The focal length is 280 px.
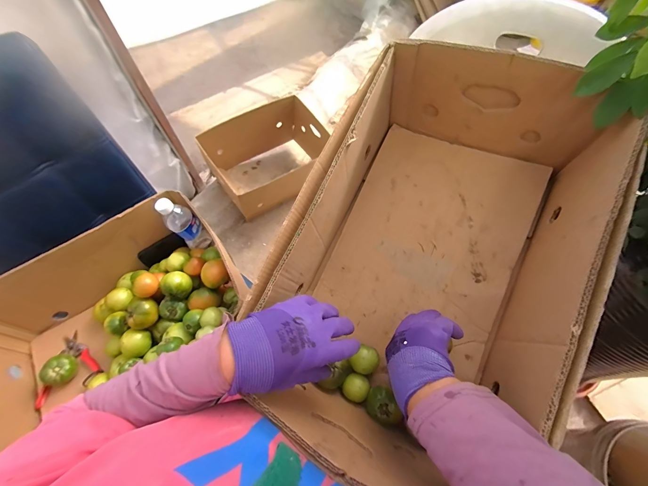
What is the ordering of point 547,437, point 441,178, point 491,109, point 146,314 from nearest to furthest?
1. point 547,437
2. point 491,109
3. point 441,178
4. point 146,314

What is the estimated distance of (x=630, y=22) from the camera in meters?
0.31

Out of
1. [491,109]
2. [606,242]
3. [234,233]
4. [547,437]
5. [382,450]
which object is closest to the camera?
[547,437]

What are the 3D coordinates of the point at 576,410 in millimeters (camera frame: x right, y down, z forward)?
(673, 447, 758)

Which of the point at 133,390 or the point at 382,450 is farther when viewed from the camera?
the point at 382,450

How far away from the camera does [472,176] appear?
499 millimetres

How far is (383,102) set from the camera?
1.512ft

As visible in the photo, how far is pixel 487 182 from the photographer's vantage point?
49.2 centimetres

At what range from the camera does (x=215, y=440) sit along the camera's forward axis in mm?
253

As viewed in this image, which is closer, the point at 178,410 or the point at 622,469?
the point at 178,410

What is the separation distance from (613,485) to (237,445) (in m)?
0.79

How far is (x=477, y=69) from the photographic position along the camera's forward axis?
396 millimetres

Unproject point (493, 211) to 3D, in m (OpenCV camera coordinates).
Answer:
(0.286, -0.053, 0.480)

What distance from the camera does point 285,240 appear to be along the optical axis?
0.37 metres

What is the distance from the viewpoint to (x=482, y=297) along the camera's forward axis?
1.472ft

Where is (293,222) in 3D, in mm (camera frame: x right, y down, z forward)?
(-40, -27, 372)

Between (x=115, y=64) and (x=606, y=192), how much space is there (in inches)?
50.20

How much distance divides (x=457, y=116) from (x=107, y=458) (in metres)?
0.60

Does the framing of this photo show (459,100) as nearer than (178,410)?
No

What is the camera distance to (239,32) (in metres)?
2.15

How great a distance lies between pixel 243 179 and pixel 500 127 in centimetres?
114.9

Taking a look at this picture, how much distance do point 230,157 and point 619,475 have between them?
1518 millimetres

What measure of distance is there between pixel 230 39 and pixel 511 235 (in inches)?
97.10
